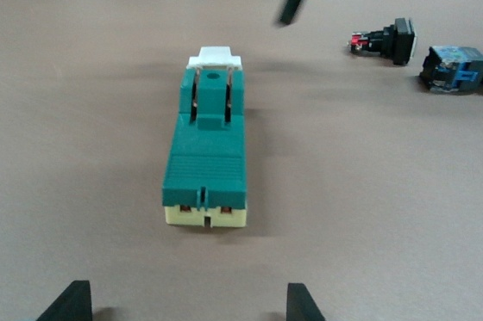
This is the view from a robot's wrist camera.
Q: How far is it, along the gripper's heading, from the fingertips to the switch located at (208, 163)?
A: Approx. 2 cm
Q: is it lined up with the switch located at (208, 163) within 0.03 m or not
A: Nope
